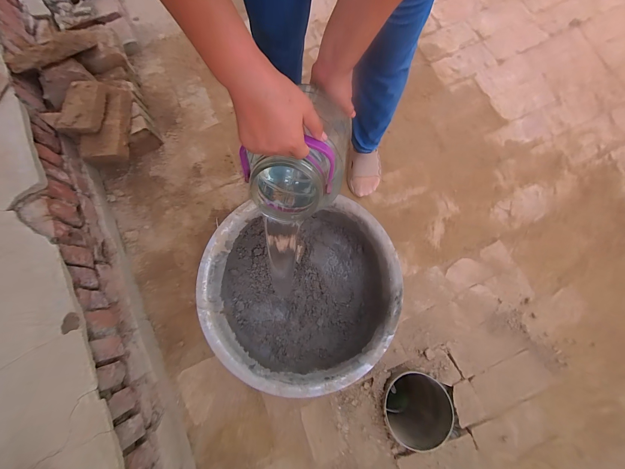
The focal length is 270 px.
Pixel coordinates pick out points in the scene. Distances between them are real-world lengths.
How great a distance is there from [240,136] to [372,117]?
56.0 centimetres

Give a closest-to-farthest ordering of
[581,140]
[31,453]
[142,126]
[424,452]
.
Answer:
[31,453], [424,452], [142,126], [581,140]

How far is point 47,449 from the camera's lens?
559 mm

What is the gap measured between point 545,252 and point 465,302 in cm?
36.1

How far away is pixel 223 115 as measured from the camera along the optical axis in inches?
40.63

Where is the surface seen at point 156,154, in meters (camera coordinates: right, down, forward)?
(-0.601, -0.310, 1.038)

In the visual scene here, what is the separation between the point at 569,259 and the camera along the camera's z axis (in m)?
0.953

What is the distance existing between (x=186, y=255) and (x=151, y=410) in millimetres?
458

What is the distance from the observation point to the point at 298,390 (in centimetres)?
69.3

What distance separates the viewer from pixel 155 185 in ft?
3.321

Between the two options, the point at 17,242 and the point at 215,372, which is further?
the point at 215,372

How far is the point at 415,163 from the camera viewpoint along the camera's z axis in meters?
1.005

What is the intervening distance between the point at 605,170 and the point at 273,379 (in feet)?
4.506

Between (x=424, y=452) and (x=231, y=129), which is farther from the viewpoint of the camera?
(x=231, y=129)

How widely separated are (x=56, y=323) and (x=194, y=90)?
0.924 m

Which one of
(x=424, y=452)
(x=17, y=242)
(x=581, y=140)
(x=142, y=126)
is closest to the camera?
(x=17, y=242)

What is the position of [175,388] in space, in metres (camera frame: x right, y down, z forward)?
(-0.433, 0.485, 0.849)

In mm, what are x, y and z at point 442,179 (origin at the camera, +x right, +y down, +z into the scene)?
(480, -204, 996)

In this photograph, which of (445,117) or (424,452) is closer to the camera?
(424,452)

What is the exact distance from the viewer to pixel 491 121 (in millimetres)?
1048

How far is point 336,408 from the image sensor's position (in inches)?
33.48

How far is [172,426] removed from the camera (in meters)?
0.770

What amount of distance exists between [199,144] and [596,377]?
155.8 centimetres
